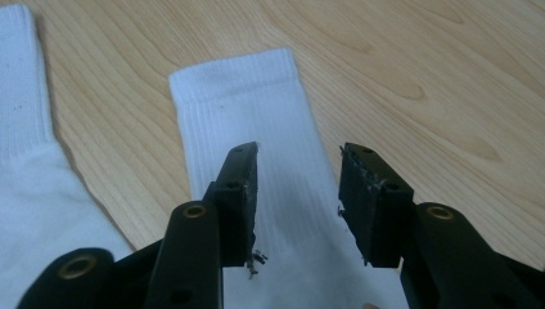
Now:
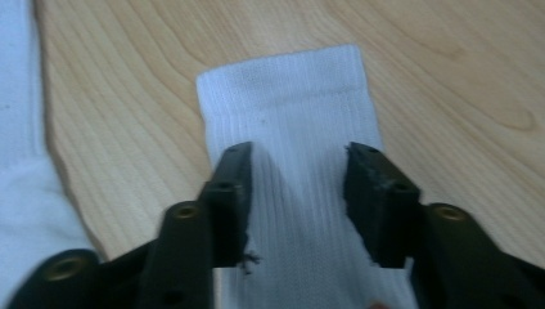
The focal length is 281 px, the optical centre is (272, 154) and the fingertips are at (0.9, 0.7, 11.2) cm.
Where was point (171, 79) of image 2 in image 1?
[153, 79]
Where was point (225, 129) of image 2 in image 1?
[192, 113]
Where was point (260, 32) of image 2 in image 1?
[221, 41]
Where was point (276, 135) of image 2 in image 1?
[233, 118]
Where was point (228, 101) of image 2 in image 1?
[194, 92]
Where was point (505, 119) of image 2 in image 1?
[404, 92]
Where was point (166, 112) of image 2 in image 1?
[151, 104]
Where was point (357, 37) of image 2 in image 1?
[295, 41]
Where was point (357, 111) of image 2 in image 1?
[293, 95]
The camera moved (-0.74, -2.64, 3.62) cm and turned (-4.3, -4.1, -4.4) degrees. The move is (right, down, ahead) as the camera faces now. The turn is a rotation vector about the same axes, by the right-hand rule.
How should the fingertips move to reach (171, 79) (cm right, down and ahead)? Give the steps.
In image 1: (153, 79)
Lens distortion: small
With the camera's turn undone = (153, 79) rotated by (4.3, 4.1, 4.4) degrees = (180, 50)
Disparity in y = 50 - 79 = -29 px
Pixels from centre = 50 - 154 = -104 px
Depth = (focal length * move down - pixels from centre * move ahead) / disparity = (281 * (-2.64) - (-104) * 3.62) / (-29) = (-741.84 - (-376.48)) / (-29) = -365.36 / (-29) = 12.6 cm
Right of the camera = (x - centre x) * depth / focal length = (171 - 272) * 12.6 / 281 = -4.5 cm
Down from the camera = (y - centre y) * depth / focal length = (79 - 154) * 12.6 / 281 = -3.4 cm
Offset = (right, down, depth) - fingertips = (-4.5, -3.4, 12.6) - (0.9, 0.7, 11.2) = (-5.4, -4.1, 1.4) cm
Between the fingers? no
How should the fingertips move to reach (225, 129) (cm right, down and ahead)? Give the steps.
In image 1: (192, 113)
Lens distortion: small
With the camera's turn undone = (192, 113) rotated by (4.3, 4.1, 4.4) degrees = (216, 87)
Disparity in y = 87 - 129 = -42 px
Pixels from centre = 87 - 154 = -67 px
Depth = (focal length * move down - pixels from centre * move ahead) / disparity = (281 * (-2.64) - (-67) * 3.62) / (-42) = (-741.84 - (-242.54)) / (-42) = -499.3 / (-42) = 11.9 cm
Right of the camera = (x - centre x) * depth / focal length = (225 - 272) * 11.9 / 281 = -2.0 cm
Down from the camera = (y - centre y) * depth / focal length = (129 - 154) * 11.9 / 281 = -1.1 cm
Offset = (right, down, depth) - fingertips = (-2.0, -1.1, 11.9) - (0.9, 0.7, 11.2) = (-2.9, -1.8, 0.7) cm
Between the fingers? maybe
